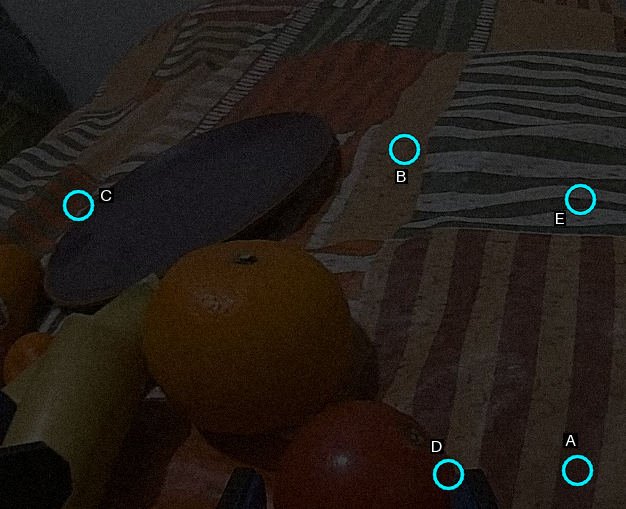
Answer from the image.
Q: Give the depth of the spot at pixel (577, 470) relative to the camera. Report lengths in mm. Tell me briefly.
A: Roughly 117 millimeters from the viewpoint.
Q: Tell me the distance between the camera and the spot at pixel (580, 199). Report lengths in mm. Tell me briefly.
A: 198 millimeters.
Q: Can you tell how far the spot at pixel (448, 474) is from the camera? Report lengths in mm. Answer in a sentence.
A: The camera is 111 millimeters from the spot at pixel (448, 474).
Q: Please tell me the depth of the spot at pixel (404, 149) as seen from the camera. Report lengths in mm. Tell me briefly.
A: 269 millimeters or so.
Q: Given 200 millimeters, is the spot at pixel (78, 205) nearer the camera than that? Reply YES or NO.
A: NO
